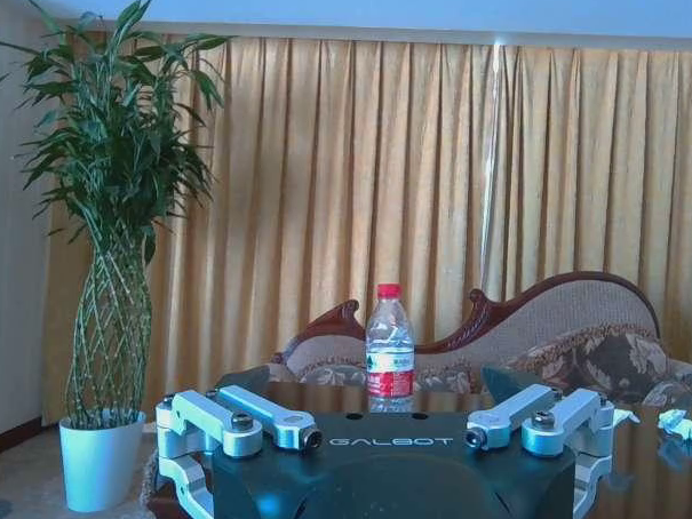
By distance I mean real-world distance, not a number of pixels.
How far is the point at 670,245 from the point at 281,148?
2.307 m

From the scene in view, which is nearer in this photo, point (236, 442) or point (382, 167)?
point (236, 442)

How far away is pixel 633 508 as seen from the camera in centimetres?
44.5

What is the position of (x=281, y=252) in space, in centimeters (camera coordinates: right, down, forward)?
(-36.7, -4.1, 262.0)

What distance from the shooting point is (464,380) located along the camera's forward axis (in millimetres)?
1771

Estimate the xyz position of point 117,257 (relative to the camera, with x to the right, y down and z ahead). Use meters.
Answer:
(-0.969, -0.006, 1.924)

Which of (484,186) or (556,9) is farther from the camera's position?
(484,186)

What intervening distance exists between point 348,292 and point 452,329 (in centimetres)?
62.0

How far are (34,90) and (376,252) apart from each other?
82.11 inches

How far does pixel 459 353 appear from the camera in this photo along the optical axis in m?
1.965

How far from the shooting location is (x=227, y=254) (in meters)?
2.617

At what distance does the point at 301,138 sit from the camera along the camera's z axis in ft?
8.584

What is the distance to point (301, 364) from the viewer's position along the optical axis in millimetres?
1923

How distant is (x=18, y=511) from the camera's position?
1.809 metres

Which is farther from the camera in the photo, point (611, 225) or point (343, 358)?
point (611, 225)

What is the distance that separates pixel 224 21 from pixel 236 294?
4.828 ft

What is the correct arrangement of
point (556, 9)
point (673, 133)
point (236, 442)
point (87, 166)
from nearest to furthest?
point (236, 442)
point (87, 166)
point (556, 9)
point (673, 133)

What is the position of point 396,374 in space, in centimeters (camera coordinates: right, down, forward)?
(6.6, 15.0, 58.1)

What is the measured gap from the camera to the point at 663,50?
2547 millimetres

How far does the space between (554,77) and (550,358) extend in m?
1.724

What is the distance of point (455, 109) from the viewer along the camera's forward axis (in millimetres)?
2567

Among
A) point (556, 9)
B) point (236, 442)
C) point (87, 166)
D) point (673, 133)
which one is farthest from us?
point (673, 133)

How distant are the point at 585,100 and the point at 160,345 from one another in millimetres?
2825
